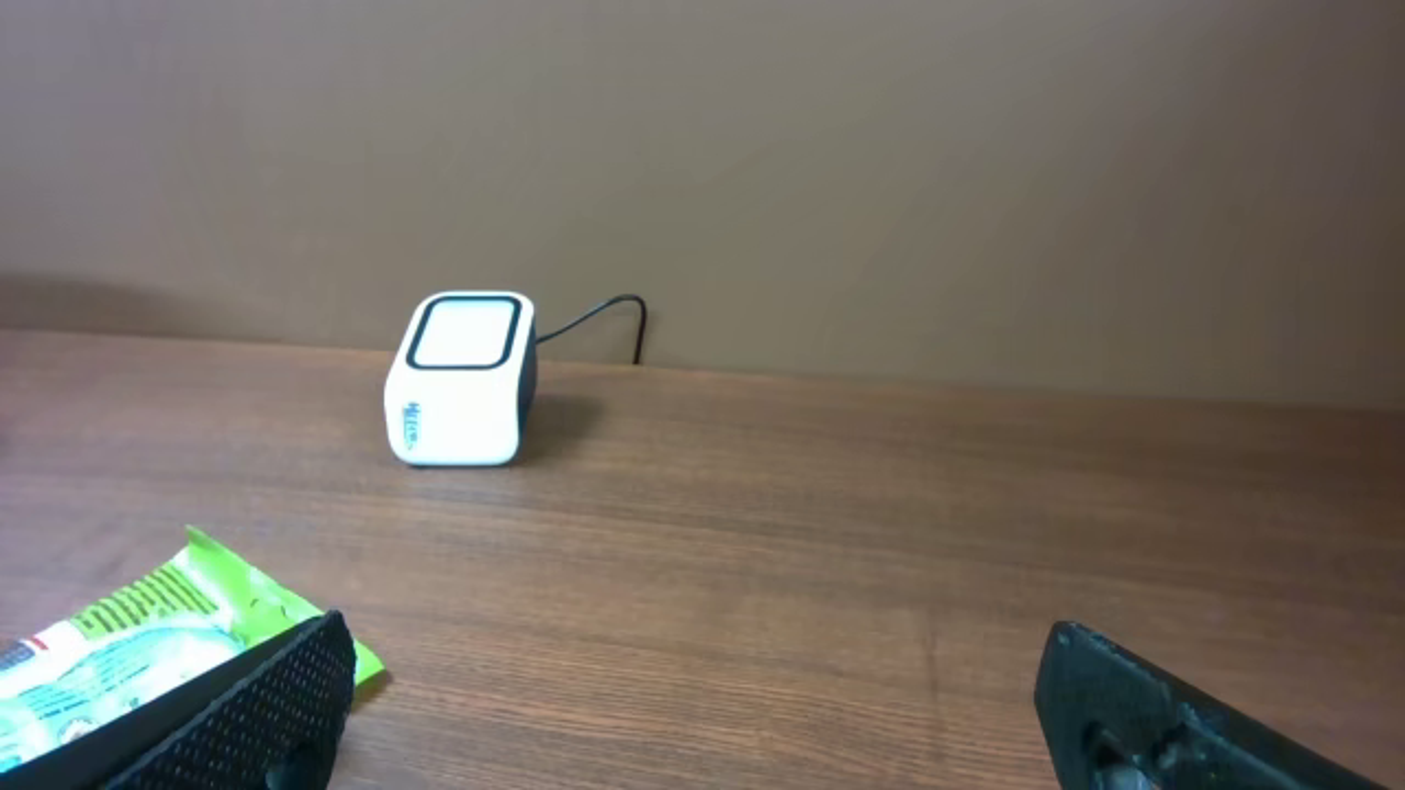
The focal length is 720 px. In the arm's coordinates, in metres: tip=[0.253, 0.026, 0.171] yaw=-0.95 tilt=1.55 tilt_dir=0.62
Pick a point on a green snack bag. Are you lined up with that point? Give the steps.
Green snack bag: pixel (207, 604)
Where the gripper would land if it went straight down: below the image
Error right in the image: about -0.231 m
Error up in the image: about 0.186 m
Image right, in the arm's axes = (cos(yaw), sin(yaw)) = (cos(-0.95), sin(-0.95)) = (0.582, -0.813)
Image up, in the arm's axes = (-sin(yaw), cos(yaw)) = (0.813, 0.582)
Move = error right * image right + error up * image up = -0.231 * (0.582, -0.813) + 0.186 * (0.813, 0.582) = (0.017, 0.296) m
New position = tip + move = (0.253, 0.026) + (0.017, 0.296) = (0.270, 0.322) m
Distance to move = sqrt(0.017^2 + 0.296^2) = 0.296 m
Lined up (within 0.02 m)? 0.296 >= 0.02, so no
